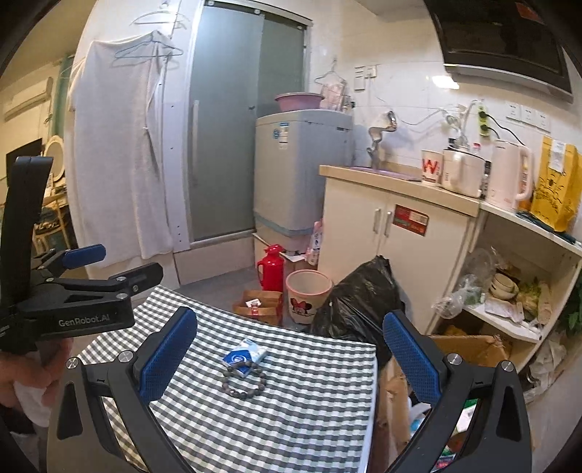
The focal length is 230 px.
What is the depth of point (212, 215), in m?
1.41
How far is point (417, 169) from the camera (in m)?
1.02
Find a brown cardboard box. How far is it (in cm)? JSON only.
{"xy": [271, 299], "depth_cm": 97.1}
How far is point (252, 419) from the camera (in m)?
0.27
